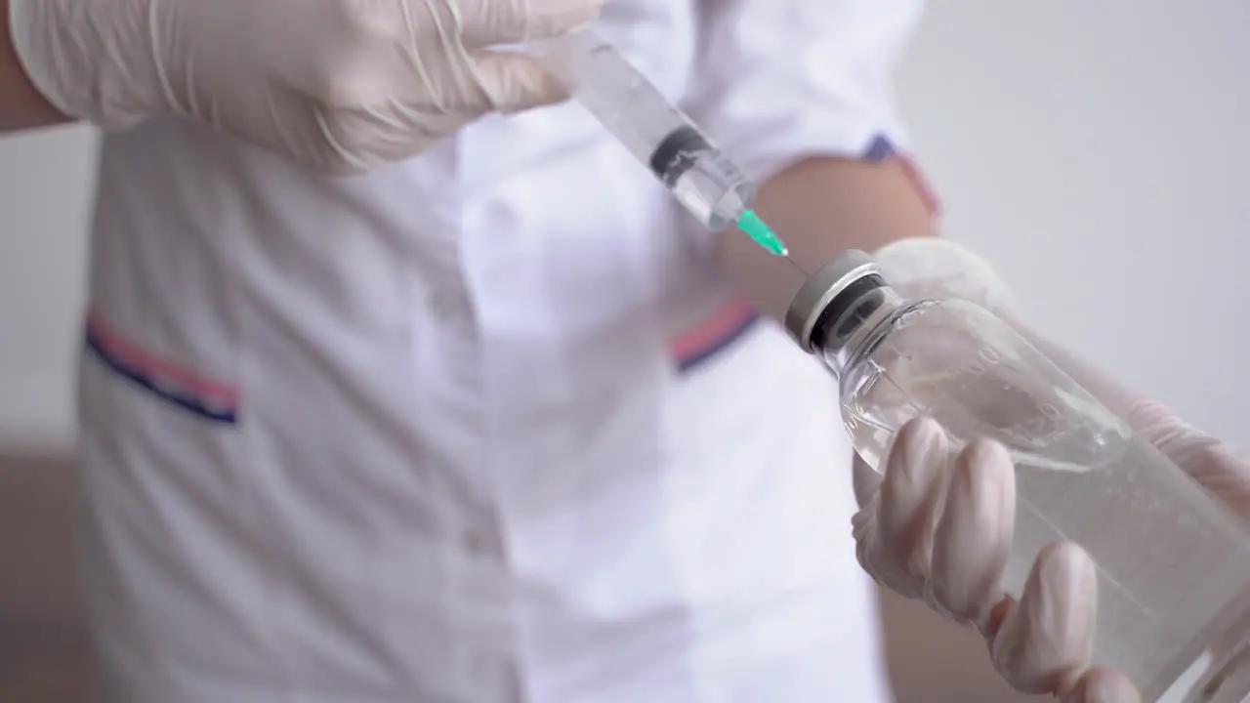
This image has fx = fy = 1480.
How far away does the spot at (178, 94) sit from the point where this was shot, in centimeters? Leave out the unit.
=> 48.4
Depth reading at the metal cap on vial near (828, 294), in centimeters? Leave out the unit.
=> 38.7
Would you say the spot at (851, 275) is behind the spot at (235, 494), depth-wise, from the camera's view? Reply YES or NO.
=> NO
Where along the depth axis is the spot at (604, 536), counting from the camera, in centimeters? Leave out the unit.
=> 55.5
